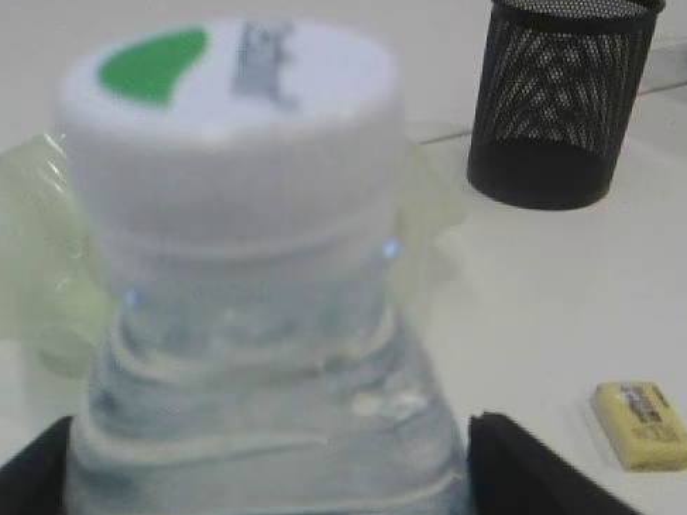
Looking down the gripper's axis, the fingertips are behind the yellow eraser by 10.6 centimetres.
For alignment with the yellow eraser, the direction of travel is right.
